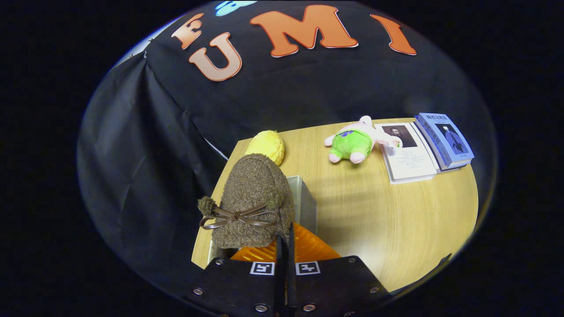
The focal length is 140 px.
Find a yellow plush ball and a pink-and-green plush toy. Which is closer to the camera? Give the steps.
Yellow plush ball: pixel (267, 143), depth ~ 49.4 cm
Pink-and-green plush toy: pixel (351, 142), depth ~ 37.0 cm
Compare the depths: 37.0 < 49.4
Answer: pink-and-green plush toy
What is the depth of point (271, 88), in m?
0.593
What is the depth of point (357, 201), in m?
0.357
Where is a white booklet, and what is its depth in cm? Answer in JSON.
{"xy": [410, 165], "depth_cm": 31.1}
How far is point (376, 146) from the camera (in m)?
0.434
